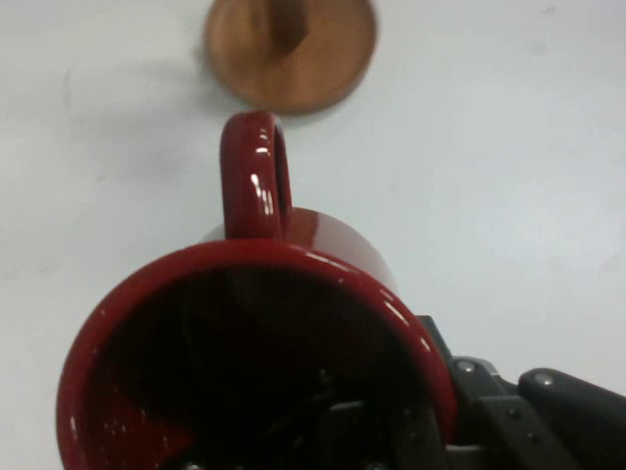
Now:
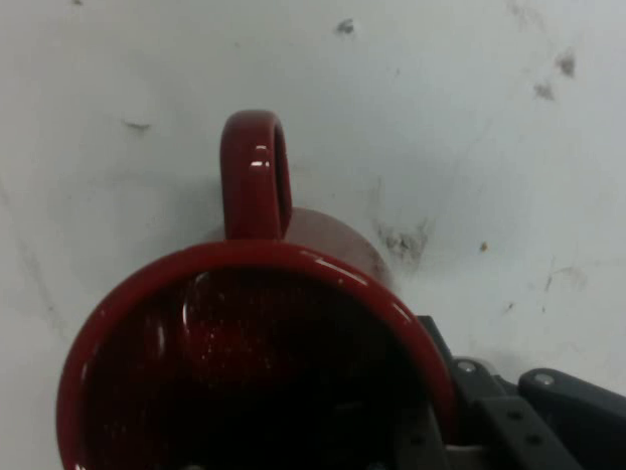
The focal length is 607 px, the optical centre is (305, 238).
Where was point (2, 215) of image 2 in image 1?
out of view
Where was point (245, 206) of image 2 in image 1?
moved
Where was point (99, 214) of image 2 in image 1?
out of view
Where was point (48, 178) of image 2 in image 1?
out of view
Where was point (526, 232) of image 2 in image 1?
out of view
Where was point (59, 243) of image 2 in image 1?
out of view
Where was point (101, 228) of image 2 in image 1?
out of view
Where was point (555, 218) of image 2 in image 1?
out of view
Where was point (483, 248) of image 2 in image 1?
out of view
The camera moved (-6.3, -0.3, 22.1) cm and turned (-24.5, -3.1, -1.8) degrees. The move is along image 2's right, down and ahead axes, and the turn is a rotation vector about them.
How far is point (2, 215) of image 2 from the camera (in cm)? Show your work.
In image 1: out of view, so can't triangulate
Estimated depth ≈ 23.5 cm
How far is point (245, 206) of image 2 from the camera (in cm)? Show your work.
In image 1: it moved, so can't triangulate
Estimated depth ≈ 12.9 cm
